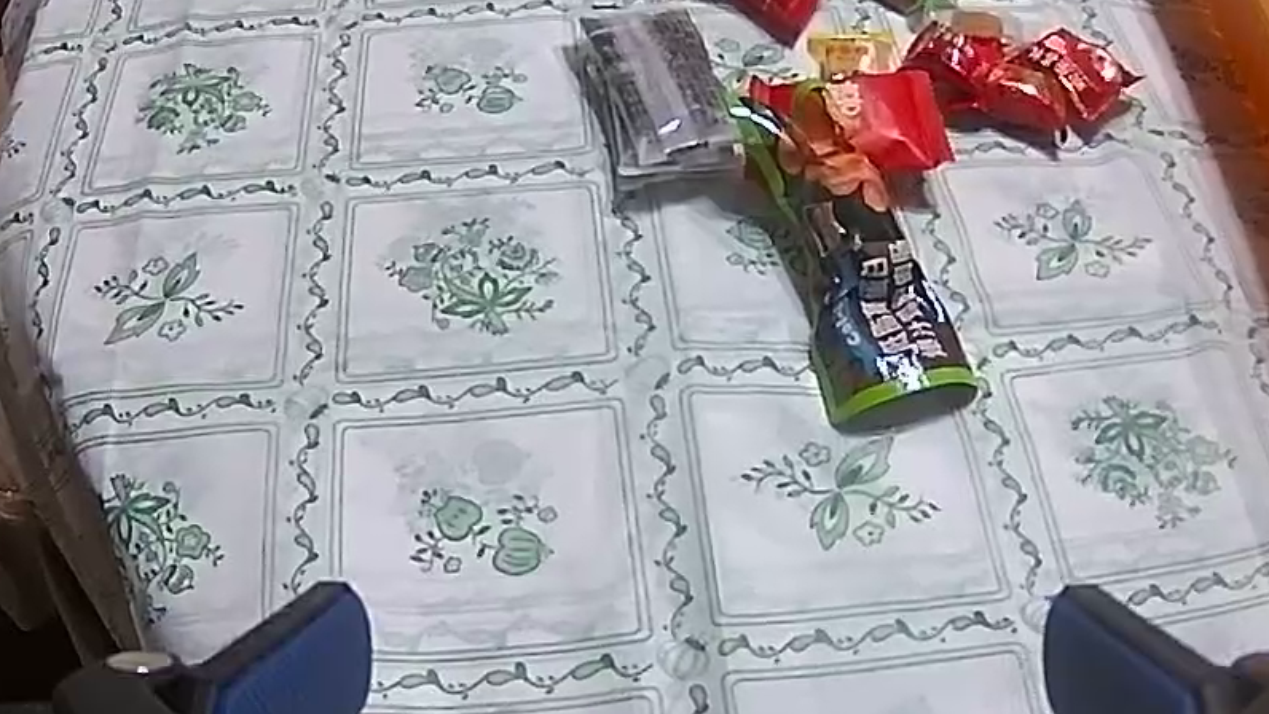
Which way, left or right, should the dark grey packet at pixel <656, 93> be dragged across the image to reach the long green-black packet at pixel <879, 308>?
right
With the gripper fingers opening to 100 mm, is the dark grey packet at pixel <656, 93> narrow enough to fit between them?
yes
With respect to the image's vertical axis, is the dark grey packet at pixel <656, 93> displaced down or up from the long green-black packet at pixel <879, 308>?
up
